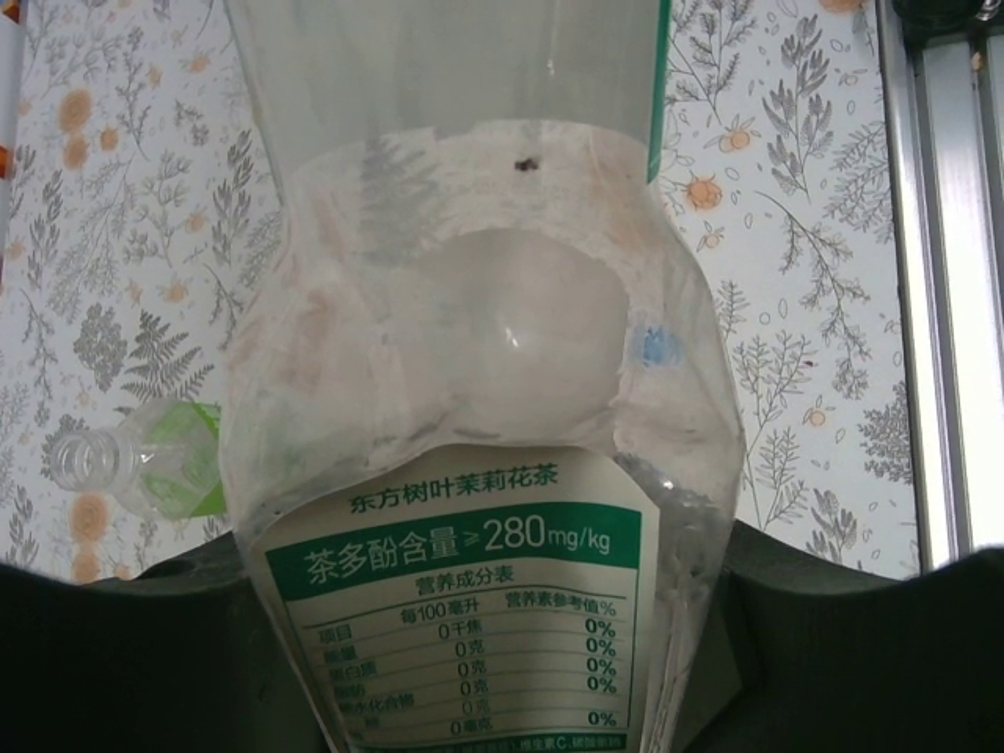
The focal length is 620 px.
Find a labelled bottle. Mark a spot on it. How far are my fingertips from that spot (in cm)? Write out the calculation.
Where the fingertips would meet: pixel (501, 455), depth ≈ 14.9 cm
Labelled bottle: pixel (151, 461), depth ≈ 31.0 cm
Ahead = object depth − fingertip depth = 31.0 − 14.9 = 16.1 cm
Right of the fingertips ≈ -17.6 cm
Down from the fingertips ≈ 2.4 cm
Straight-line distance = √(ahead² + right² + down²) = √(16.1² + (-17.6)² + 2.4²) = 24.0 cm
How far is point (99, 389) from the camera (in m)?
0.50
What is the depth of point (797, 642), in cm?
4.9
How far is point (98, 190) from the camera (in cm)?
52.8
